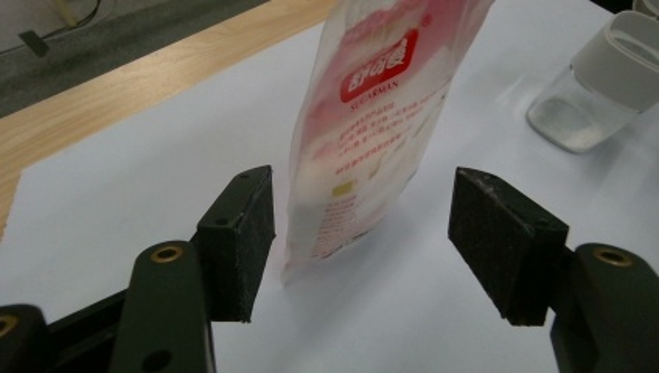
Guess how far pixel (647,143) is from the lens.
It's 36.8 centimeters away.
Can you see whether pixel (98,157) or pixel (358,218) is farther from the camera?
Probably pixel (98,157).
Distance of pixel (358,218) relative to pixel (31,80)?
I'd say 152.0 centimeters.
